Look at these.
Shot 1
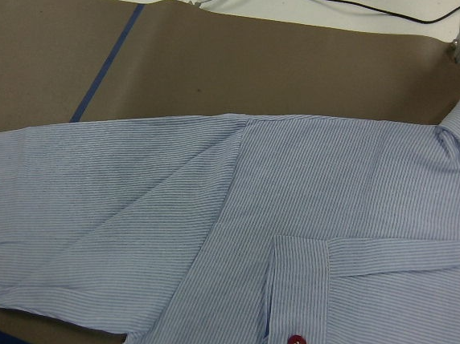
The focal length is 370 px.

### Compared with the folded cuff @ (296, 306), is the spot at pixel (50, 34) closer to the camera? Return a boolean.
False

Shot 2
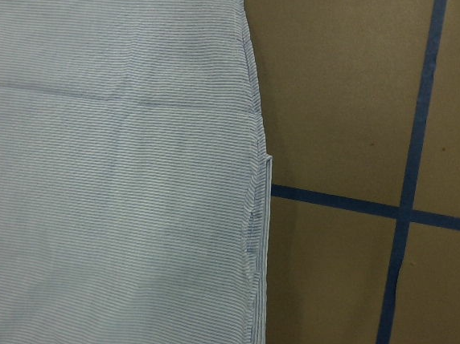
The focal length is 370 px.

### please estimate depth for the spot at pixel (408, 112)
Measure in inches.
12.0 inches

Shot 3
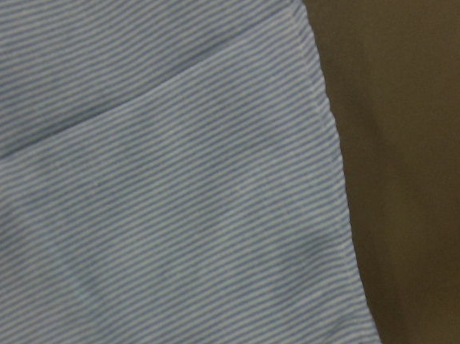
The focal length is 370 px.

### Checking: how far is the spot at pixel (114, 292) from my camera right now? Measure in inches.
5.7 inches

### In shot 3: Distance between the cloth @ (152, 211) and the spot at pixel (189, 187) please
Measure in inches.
0.7 inches

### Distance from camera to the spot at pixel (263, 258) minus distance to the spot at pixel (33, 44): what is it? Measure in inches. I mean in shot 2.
-2.0 inches

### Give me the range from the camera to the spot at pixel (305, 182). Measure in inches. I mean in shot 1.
13.3 inches

